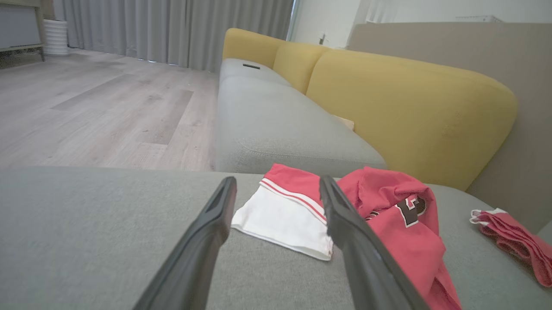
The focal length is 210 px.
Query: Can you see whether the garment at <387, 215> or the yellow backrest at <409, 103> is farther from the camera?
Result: the yellow backrest
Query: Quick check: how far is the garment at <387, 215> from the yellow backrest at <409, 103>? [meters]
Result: roughly 0.643 meters
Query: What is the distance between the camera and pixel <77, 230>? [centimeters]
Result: roughly 21.9 centimeters
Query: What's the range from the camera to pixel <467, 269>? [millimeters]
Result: roughly 289 millimeters
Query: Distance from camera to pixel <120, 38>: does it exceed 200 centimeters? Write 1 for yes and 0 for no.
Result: 1
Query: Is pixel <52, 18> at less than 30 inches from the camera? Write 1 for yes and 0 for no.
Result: 0
